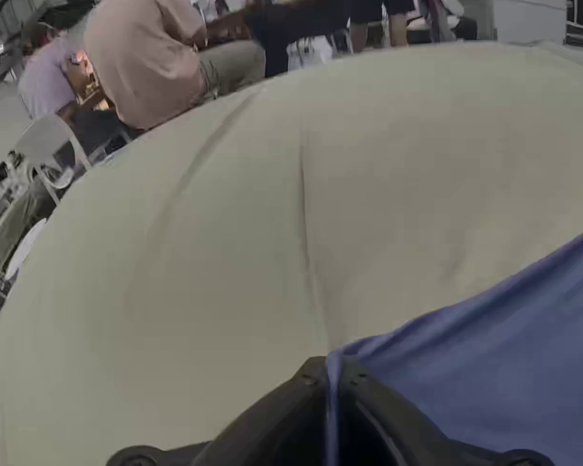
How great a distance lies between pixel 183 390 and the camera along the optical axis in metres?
0.174

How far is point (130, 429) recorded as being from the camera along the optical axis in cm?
15.9

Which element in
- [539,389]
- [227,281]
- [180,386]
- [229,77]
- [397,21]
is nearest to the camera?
[539,389]

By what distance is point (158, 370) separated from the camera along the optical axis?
192 mm

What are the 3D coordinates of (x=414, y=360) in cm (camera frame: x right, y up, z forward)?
(6.7, -7.2, 13.0)

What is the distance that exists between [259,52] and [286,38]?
0.888 ft

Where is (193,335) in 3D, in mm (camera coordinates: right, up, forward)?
(-83, -83, 207)

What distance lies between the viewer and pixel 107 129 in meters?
1.205

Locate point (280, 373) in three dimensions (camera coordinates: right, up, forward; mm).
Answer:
(-9, -92, 163)

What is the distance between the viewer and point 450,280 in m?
0.168

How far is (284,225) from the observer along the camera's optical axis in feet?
0.854

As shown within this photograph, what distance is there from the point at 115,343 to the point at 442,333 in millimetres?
290

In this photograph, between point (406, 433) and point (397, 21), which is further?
point (397, 21)

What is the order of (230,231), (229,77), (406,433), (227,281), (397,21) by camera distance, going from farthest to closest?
(397,21) > (229,77) > (230,231) > (227,281) > (406,433)

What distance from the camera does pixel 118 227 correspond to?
0.395m

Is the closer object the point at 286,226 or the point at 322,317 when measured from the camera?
the point at 322,317

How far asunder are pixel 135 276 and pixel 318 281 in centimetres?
22.4

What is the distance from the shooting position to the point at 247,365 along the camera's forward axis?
6.87 inches

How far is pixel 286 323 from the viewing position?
0.189 meters

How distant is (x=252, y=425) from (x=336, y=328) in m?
0.117

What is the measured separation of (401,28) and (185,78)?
56.44 inches

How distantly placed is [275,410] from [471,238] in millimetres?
195
